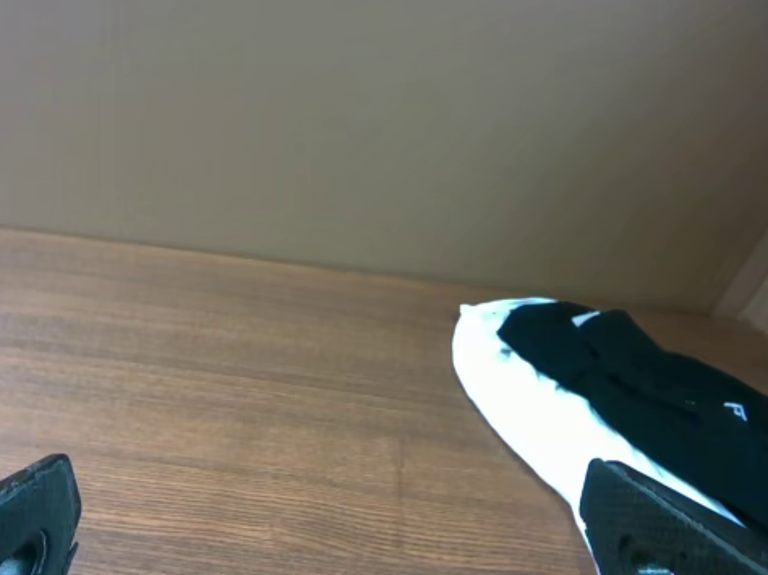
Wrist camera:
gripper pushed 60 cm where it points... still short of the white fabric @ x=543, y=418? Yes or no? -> No.
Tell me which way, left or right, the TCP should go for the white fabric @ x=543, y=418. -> right
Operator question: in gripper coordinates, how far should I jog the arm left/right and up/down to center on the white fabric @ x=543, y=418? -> 15.5 cm right, 18.9 cm down.
